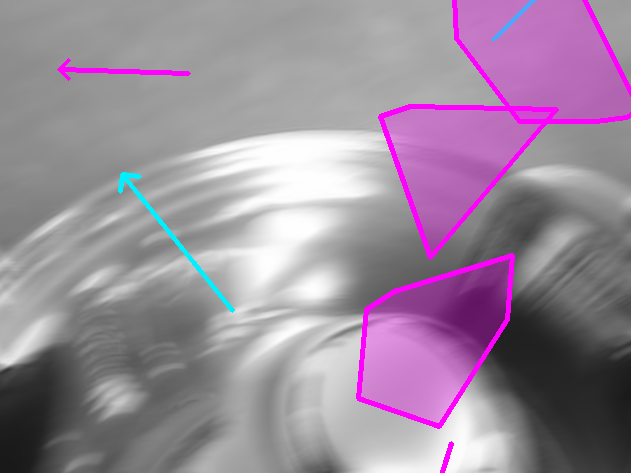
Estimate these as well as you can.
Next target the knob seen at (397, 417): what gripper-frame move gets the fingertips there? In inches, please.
Approximately 0.5 inches to the right, 1.2 inches down and 1.2 inches forward.
